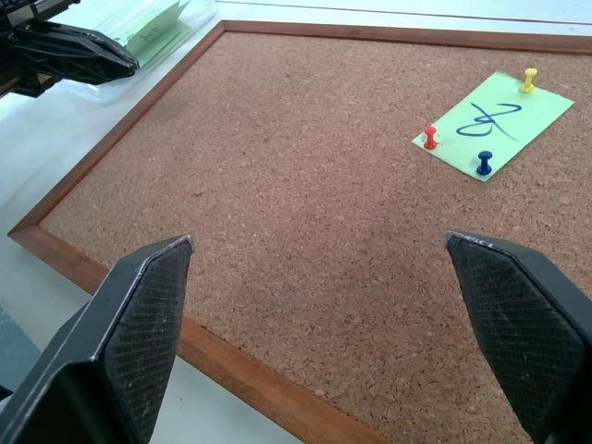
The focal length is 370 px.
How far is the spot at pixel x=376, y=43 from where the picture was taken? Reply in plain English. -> I'd estimate 30 cm.
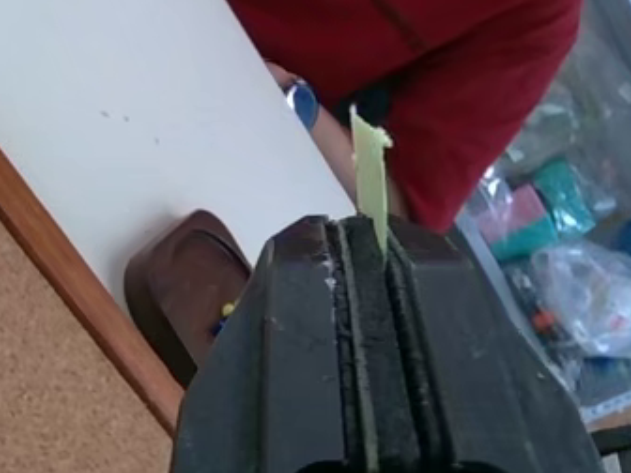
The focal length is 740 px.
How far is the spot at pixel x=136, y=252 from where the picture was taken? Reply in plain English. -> I'd estimate 30 cm.
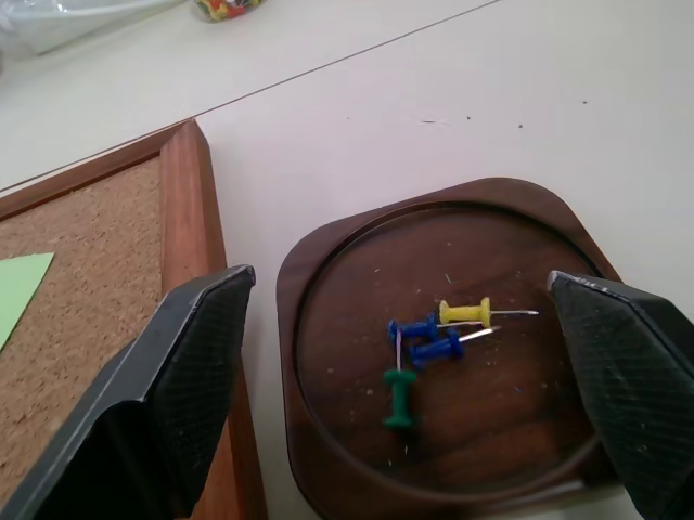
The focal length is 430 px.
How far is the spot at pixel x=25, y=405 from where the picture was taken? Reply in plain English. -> I'd estimate 13 cm.
